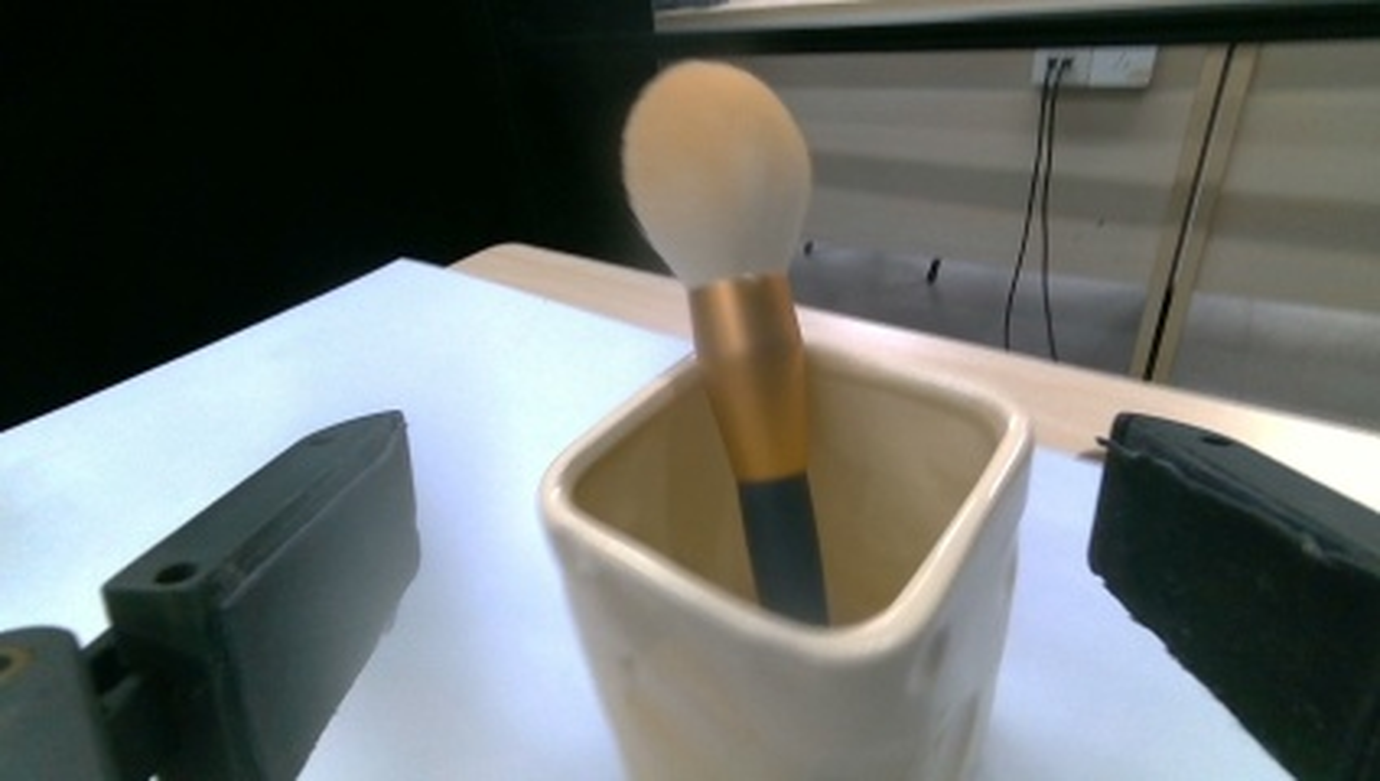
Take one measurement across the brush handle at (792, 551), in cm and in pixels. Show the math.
Physical size ≈ 1.6 cm
Edges: (748, 558), (819, 547)
Apparent size = sqrt((819 - 748)^2 + (558 - 547)^2) = 72 px
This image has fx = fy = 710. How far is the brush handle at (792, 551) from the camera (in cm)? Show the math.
Distance = focal length * physical size / apparent size = 710 * 1.6 / 72 = 15.8 cm
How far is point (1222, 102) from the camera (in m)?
1.046
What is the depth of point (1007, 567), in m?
0.149
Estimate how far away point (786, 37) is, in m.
1.035
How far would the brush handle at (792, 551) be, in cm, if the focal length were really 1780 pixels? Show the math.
Distance = focal length * physical size / apparent size = 1780 * 1.6 / 72 = 39.6 cm
